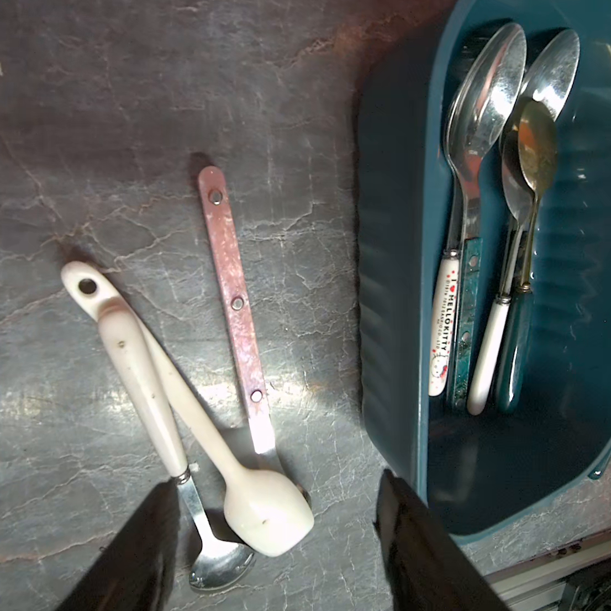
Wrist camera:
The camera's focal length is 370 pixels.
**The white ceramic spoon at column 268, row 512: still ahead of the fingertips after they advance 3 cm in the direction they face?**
Yes

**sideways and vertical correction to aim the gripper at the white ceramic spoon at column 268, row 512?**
Left by 0.6 cm and down by 9.0 cm

